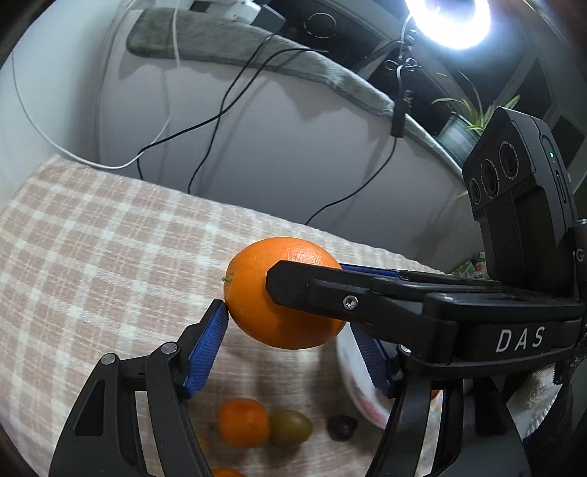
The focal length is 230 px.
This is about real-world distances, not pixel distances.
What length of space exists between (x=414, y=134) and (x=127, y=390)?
0.474m

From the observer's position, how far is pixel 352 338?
0.204m

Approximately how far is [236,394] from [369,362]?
11.0cm

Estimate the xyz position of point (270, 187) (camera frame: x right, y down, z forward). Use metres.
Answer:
(-0.035, -0.106, 0.418)

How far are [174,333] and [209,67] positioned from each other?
33.1 centimetres

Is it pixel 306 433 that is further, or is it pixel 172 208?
pixel 172 208

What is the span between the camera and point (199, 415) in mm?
113

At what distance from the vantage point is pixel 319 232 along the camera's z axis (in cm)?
30.1

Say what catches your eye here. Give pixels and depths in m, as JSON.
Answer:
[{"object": "shared orange", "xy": [254, 306], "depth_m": 0.101}]

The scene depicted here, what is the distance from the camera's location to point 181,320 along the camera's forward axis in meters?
0.150

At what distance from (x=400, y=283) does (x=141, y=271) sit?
180 mm

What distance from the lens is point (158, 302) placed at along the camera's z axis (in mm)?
148

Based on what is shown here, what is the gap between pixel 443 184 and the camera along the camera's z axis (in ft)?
1.400

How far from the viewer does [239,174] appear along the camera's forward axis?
39.1cm

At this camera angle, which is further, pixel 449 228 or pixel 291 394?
pixel 449 228

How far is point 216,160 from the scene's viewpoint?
0.362 meters

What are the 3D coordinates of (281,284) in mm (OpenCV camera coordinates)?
(-3, 17, 91)

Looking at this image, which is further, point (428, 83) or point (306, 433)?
point (428, 83)
